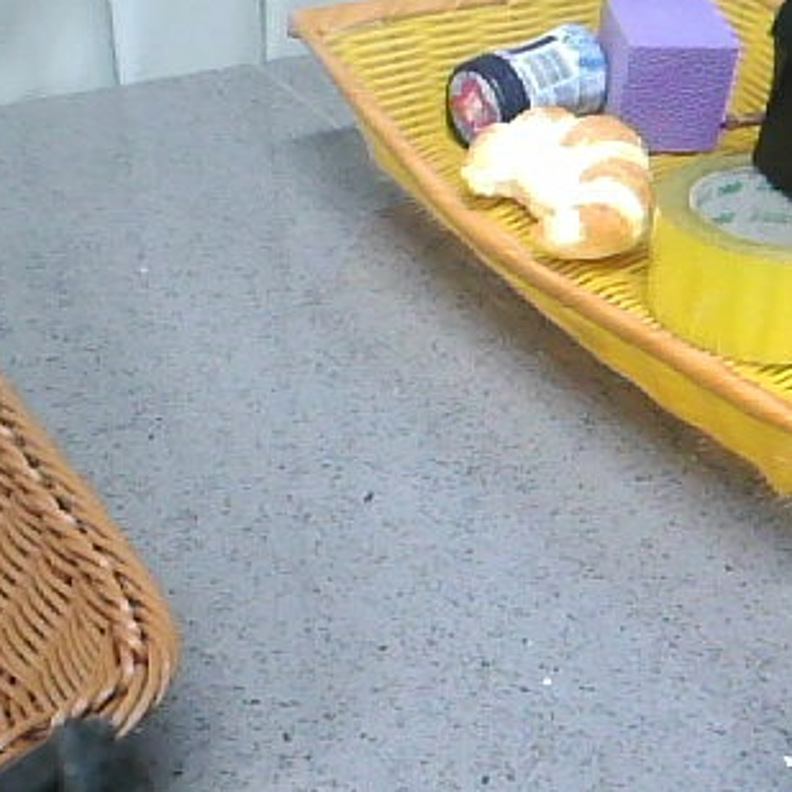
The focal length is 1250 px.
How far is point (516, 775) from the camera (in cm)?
37.9
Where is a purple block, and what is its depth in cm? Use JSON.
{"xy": [667, 67], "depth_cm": 65.2}
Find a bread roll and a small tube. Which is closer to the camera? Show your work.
Bread roll: pixel (565, 185), depth ≈ 58.0 cm
Small tube: pixel (519, 85), depth ≈ 64.4 cm
Depths: 58.0 < 64.4
Closer to the camera: bread roll
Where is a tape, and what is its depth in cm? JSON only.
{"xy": [777, 260], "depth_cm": 51.3}
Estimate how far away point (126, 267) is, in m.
0.58
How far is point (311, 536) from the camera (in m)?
0.45
